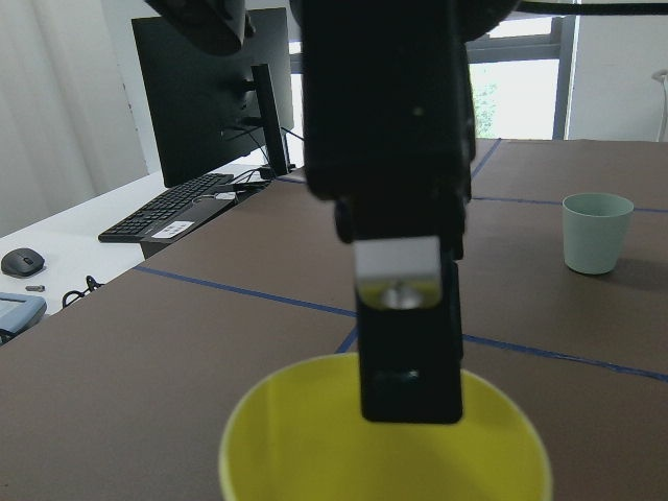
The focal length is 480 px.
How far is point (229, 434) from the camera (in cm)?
13.7
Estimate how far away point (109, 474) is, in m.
0.405
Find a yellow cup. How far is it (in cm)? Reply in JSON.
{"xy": [300, 443], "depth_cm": 15.6}
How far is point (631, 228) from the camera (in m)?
0.703
